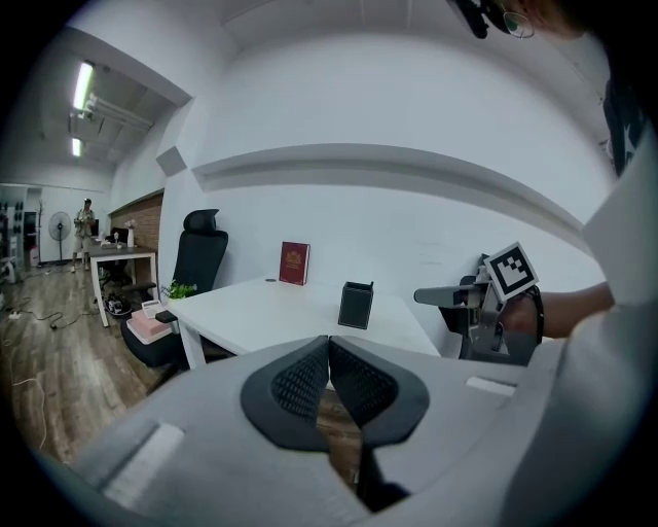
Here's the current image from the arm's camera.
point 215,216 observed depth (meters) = 1.01
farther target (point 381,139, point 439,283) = point 439,283
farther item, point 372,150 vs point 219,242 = point 219,242
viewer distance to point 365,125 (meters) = 0.60
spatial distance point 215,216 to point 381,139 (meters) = 1.22
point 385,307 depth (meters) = 0.62
